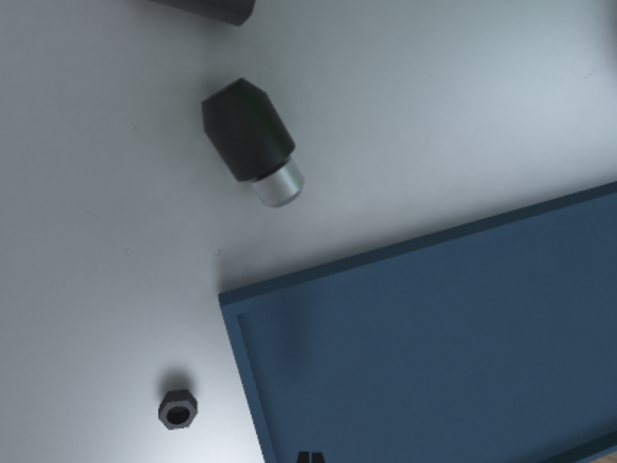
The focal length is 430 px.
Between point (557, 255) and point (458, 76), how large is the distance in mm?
96

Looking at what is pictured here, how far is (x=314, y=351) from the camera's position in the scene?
0.17 meters

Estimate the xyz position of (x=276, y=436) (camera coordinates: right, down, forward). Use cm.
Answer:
(-1.4, 8.8, 18.3)

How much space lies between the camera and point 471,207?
0.18 metres

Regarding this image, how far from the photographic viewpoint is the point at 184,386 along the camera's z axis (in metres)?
0.17

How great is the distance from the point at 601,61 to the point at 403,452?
0.19 meters

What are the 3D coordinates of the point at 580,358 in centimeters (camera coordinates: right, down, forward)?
(13.9, 6.5, 22.1)

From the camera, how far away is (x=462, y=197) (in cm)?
17.5

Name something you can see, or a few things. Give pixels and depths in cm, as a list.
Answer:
- nut (181, 416): 16.8 cm
- tray (471, 354): 19.9 cm
- plug (253, 141): 12.3 cm

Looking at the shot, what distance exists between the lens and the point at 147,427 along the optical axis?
168 mm

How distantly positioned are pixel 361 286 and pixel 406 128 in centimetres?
6.3

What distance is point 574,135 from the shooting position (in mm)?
181

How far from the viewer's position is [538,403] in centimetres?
22.3

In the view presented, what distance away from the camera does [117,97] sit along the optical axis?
0.13m
